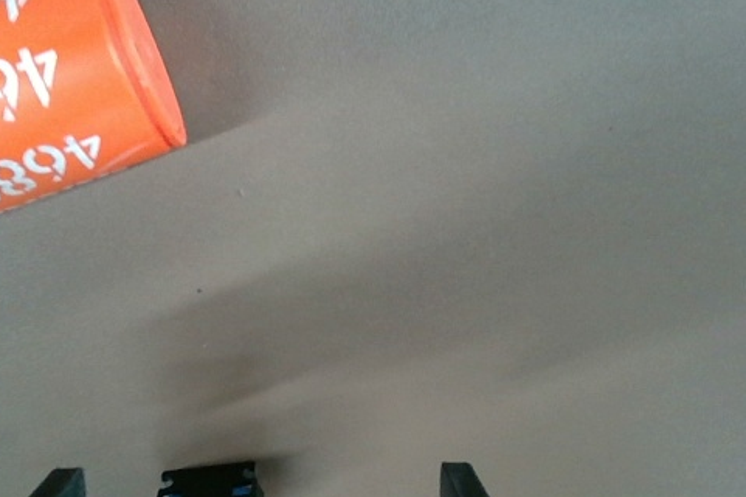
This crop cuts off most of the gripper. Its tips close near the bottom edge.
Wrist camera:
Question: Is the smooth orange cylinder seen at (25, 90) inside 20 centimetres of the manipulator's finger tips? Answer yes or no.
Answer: yes

